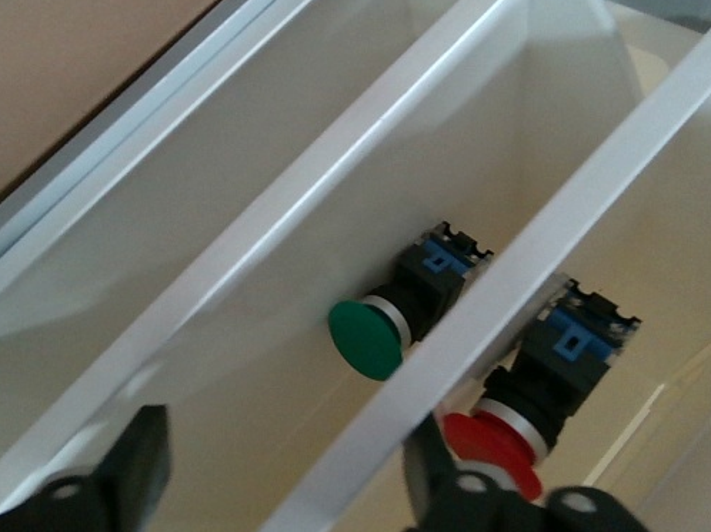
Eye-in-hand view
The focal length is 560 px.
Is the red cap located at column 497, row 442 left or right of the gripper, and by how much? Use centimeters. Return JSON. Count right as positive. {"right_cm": 7.4}
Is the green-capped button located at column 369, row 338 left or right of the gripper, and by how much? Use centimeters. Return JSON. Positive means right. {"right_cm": 3.0}
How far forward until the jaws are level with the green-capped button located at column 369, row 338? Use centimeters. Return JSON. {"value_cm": 6.2}
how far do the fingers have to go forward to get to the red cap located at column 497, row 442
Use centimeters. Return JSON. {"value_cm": 3.1}
